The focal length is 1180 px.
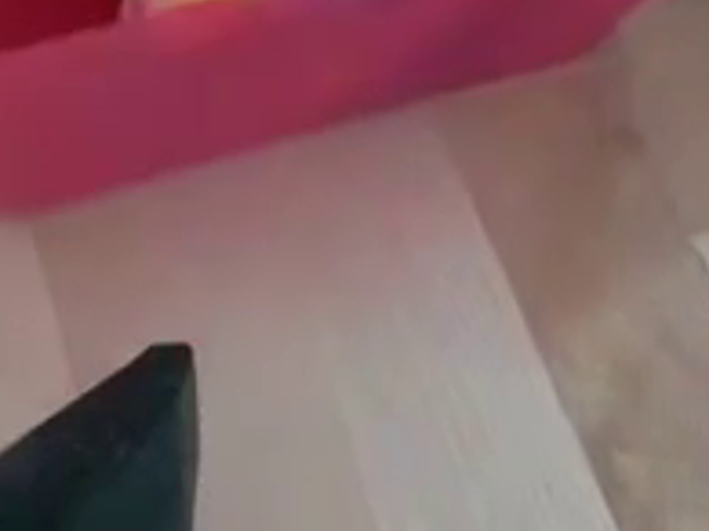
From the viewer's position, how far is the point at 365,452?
0.227 metres

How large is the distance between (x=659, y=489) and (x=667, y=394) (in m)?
0.020

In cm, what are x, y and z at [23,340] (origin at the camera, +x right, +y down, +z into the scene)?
(-6.2, 1.4, 22.1)

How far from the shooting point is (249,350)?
231mm

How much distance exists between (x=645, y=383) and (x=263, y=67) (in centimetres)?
10.2

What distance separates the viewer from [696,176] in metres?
0.273

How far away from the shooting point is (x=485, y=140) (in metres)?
0.264

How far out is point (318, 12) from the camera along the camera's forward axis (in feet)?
0.660

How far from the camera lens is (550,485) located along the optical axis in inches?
9.14

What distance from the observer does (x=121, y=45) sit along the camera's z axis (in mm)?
184

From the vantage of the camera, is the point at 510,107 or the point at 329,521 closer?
the point at 329,521

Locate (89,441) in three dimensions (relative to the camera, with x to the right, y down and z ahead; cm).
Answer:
(-1.9, 1.2, 8.5)

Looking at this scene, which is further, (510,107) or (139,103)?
(510,107)

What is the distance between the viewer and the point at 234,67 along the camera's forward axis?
0.207m

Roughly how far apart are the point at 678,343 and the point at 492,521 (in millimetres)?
59

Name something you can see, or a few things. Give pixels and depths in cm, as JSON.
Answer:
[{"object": "red bin", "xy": [259, 67], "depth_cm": 21.1}]

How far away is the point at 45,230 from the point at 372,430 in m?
0.075
